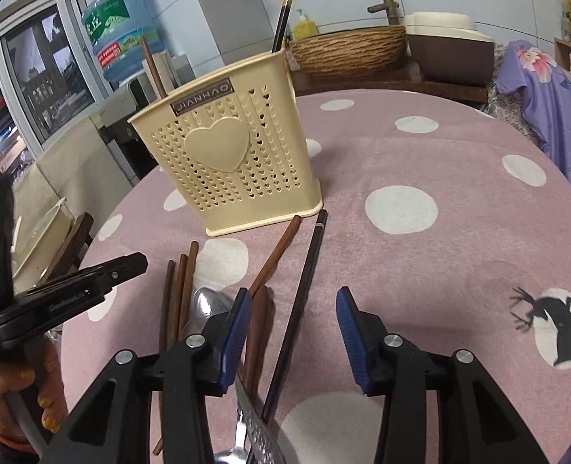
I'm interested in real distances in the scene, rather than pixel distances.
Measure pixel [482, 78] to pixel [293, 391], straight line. 68.6 centimetres
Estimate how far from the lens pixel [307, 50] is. 56.0 centimetres
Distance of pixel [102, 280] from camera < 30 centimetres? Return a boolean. true
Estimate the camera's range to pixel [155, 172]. 50.2 centimetres
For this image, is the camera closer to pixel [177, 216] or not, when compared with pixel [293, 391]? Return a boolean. false
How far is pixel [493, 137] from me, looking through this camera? 24.3 centimetres
